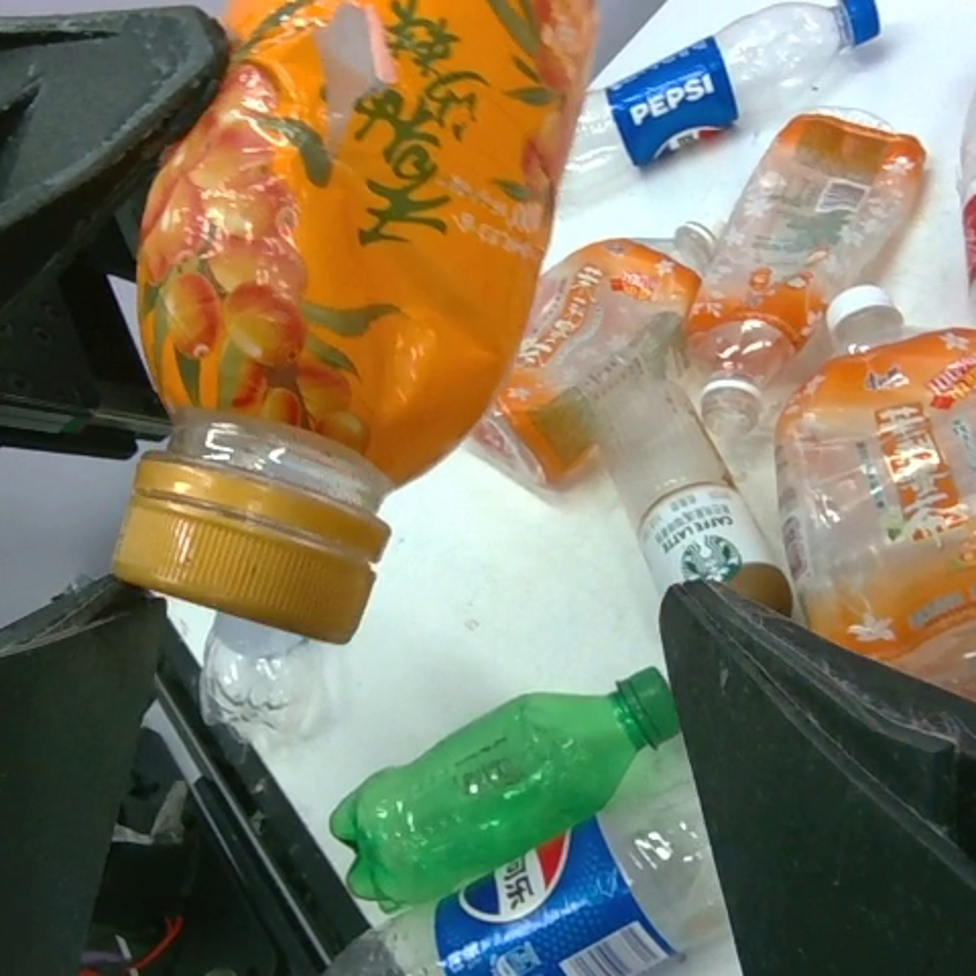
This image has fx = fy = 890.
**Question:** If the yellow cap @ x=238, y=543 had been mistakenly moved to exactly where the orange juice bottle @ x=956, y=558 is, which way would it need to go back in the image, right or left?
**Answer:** left

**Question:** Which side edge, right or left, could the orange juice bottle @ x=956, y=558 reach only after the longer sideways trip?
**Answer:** left

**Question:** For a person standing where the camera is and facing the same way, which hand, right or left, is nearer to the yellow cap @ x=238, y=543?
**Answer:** left

